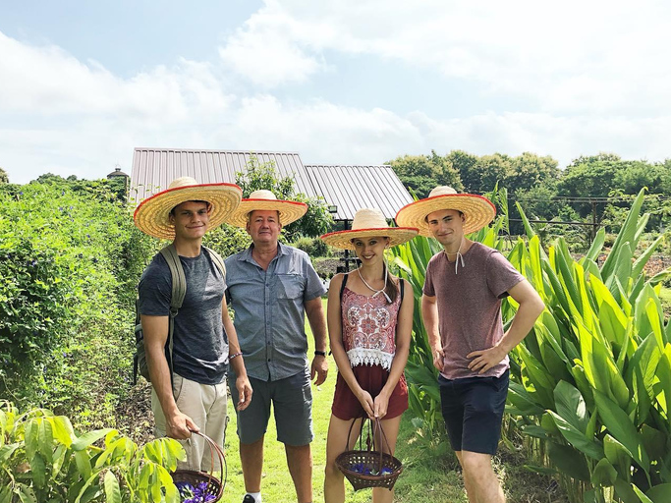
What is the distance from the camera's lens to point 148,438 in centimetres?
446

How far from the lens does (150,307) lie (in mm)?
2410

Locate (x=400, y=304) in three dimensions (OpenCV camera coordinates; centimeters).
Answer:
(35, 28, 302)

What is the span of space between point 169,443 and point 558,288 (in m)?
2.38

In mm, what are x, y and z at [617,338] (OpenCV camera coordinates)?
(1403, 433, 2850)

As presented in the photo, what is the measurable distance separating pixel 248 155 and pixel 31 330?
1442cm

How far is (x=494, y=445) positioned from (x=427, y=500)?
3.98ft

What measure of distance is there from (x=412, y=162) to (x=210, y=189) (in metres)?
67.8

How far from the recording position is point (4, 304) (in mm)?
2676

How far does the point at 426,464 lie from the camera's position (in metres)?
4.19

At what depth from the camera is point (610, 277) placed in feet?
11.4

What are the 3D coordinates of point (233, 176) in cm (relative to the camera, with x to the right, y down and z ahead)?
(-290, -213, 1591)

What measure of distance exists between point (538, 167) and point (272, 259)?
7882cm

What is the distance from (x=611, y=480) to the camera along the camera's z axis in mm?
2713

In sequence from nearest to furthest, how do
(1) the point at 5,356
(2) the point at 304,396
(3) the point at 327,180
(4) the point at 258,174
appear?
(1) the point at 5,356 < (2) the point at 304,396 < (4) the point at 258,174 < (3) the point at 327,180

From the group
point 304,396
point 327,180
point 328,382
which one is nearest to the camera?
point 304,396

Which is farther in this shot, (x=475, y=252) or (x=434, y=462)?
(x=434, y=462)

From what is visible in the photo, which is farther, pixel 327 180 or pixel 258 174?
pixel 327 180

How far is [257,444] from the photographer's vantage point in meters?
3.25

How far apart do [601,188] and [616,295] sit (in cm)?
6824

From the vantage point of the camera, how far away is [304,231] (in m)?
11.8

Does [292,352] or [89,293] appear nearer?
[292,352]

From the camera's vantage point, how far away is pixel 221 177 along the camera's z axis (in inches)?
607
